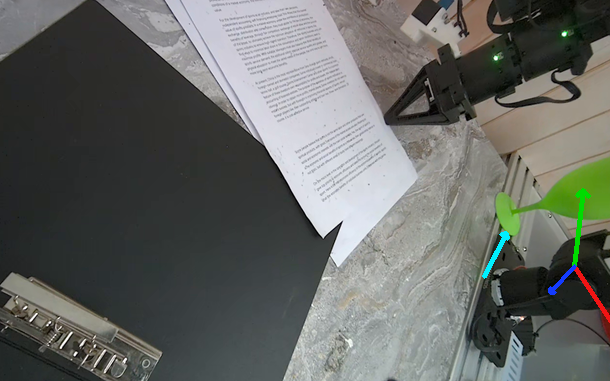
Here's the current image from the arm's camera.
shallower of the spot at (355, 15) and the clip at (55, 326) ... the clip at (55, 326)
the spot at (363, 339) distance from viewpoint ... 34 cm
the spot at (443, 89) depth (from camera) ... 40 cm
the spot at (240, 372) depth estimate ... 26 cm
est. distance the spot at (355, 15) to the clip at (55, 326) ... 51 cm
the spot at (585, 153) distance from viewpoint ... 65 cm
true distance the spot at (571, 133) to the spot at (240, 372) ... 70 cm
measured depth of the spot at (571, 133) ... 64 cm
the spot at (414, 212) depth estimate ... 45 cm
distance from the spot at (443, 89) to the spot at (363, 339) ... 28 cm
